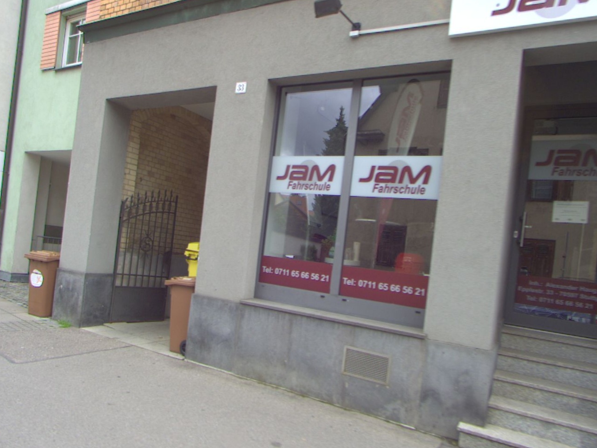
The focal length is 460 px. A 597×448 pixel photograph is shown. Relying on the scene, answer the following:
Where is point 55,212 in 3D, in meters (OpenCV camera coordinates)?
(-5.73, -0.27, 10.47)

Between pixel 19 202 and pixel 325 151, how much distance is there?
6516mm

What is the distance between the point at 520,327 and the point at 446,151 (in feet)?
6.90

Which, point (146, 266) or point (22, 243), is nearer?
point (146, 266)

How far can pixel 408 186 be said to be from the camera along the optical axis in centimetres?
453

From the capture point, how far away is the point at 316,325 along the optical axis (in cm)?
453

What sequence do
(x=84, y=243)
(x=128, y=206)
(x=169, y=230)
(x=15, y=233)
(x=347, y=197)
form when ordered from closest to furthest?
(x=347, y=197) → (x=84, y=243) → (x=128, y=206) → (x=169, y=230) → (x=15, y=233)

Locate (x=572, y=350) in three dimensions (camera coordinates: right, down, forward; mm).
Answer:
(2575, 1153, 4442)

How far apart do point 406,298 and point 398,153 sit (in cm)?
167

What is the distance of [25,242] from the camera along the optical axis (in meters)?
9.31

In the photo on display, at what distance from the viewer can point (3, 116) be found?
9.39 meters

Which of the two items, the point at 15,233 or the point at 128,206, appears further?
the point at 15,233

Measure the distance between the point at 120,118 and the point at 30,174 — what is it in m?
4.07

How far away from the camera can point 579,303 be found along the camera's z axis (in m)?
4.74

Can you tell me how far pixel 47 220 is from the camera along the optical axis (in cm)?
1032

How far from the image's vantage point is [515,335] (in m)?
4.70

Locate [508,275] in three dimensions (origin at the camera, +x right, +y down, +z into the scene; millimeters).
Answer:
(2183, 521, 4914)

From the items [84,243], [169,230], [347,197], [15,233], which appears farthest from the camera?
[15,233]

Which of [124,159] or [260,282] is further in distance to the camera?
[124,159]

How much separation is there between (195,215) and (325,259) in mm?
3032

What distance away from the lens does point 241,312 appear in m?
4.95

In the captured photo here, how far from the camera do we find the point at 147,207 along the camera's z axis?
7485 mm

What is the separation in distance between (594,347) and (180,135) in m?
6.64
